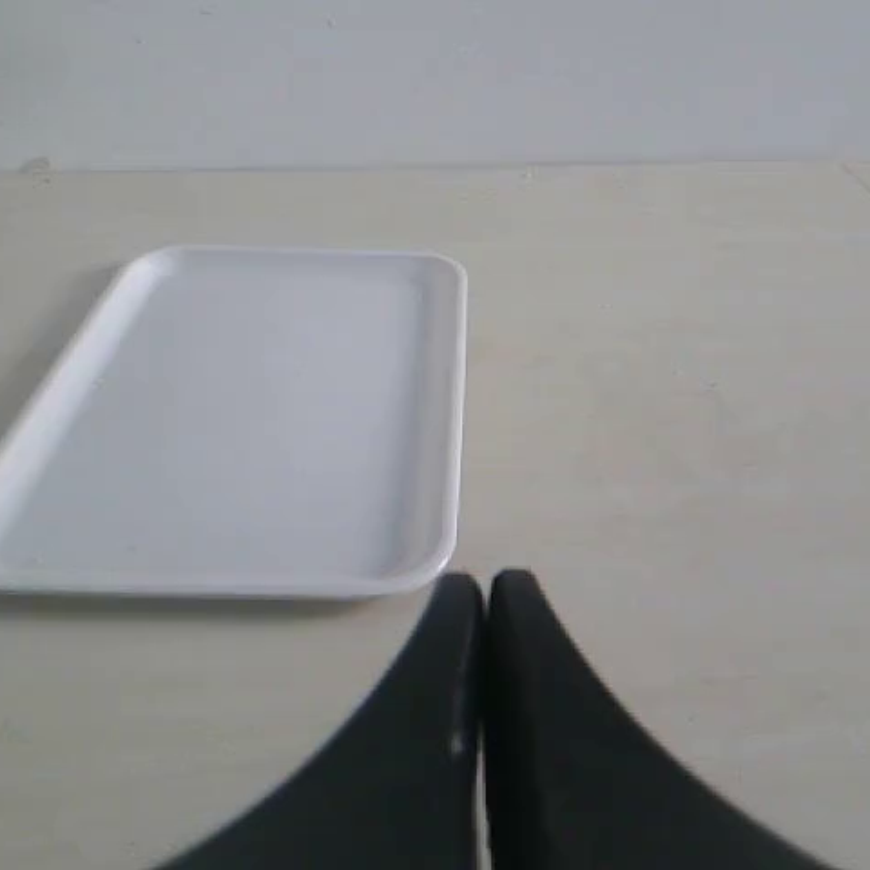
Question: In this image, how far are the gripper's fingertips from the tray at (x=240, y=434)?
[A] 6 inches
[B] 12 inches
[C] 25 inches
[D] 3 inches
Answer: [B] 12 inches

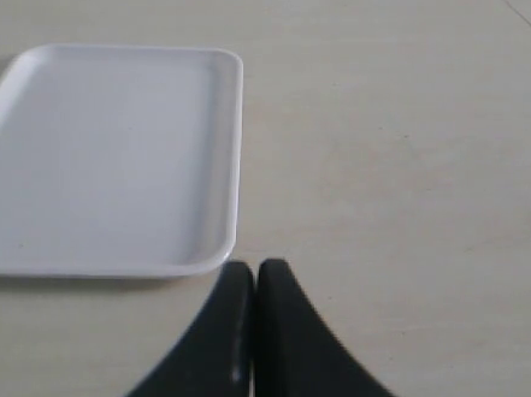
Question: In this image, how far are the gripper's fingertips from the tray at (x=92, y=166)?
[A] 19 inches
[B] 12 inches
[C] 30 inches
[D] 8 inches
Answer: [B] 12 inches

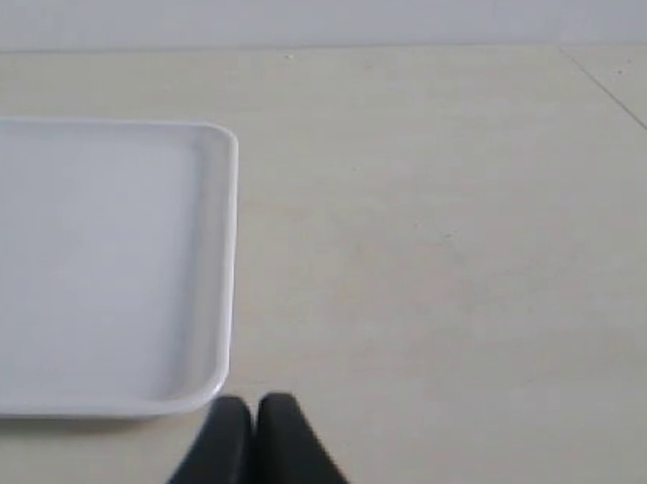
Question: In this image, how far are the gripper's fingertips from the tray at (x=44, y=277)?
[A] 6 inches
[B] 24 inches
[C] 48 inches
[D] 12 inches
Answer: [D] 12 inches

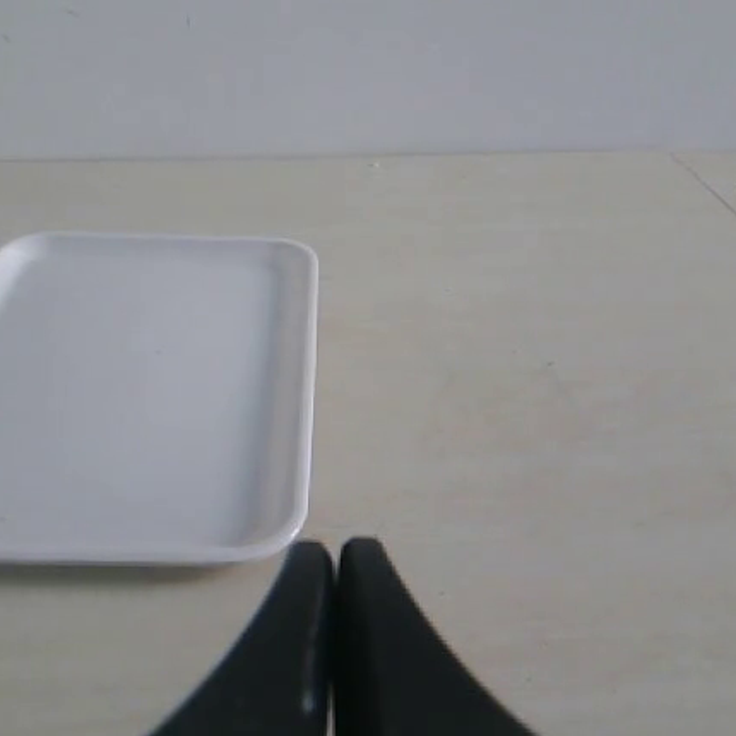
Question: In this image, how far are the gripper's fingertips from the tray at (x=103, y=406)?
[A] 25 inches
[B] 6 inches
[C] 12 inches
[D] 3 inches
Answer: [C] 12 inches

